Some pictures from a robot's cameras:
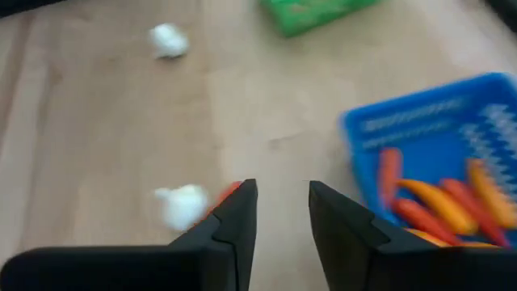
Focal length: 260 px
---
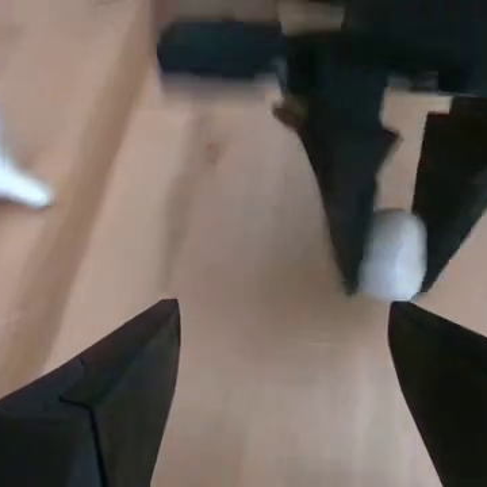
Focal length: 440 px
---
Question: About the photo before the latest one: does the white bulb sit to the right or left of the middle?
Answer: left

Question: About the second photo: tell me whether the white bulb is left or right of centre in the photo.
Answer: right

